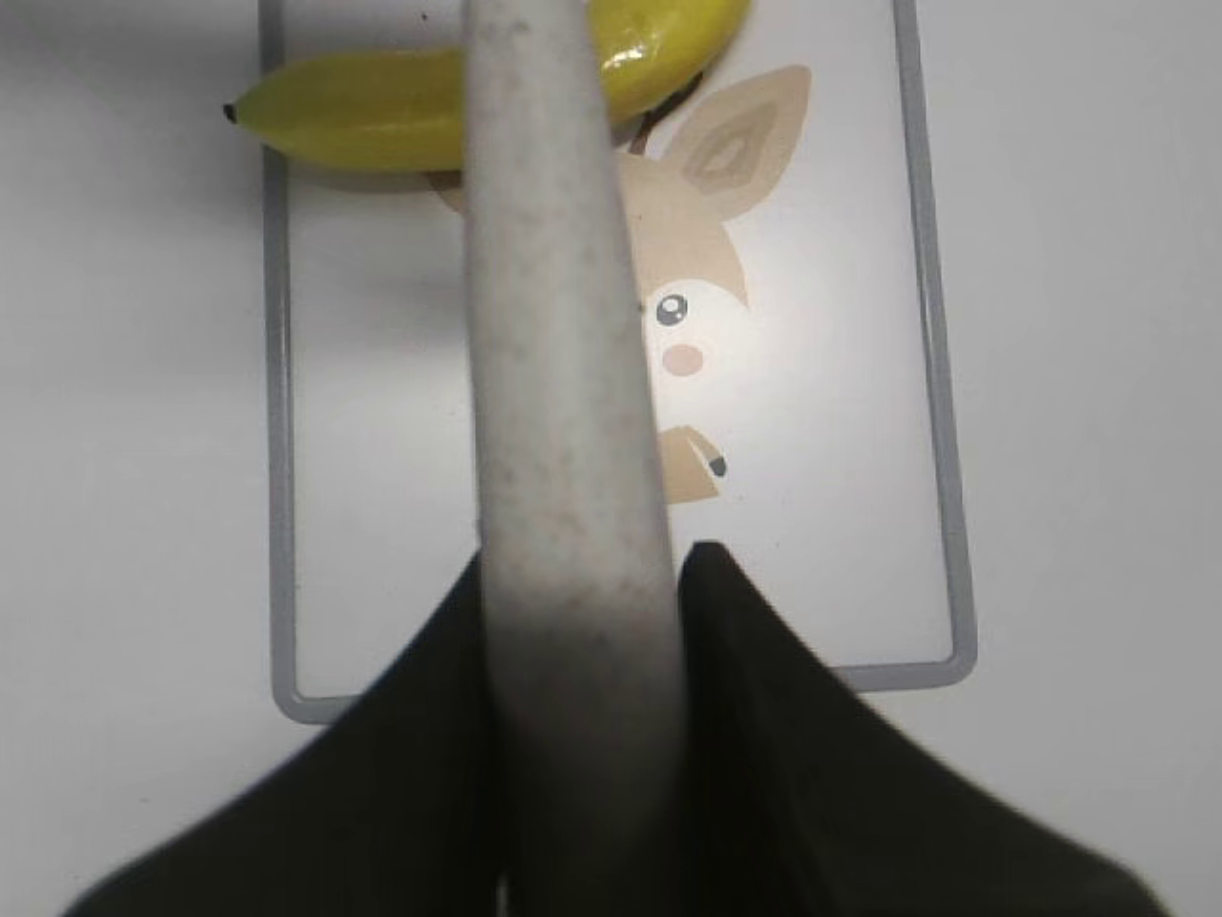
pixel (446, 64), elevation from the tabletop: 3 centimeters.
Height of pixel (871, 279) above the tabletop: 0 centimeters.
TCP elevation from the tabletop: 19 centimeters.
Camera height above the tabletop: 31 centimeters.
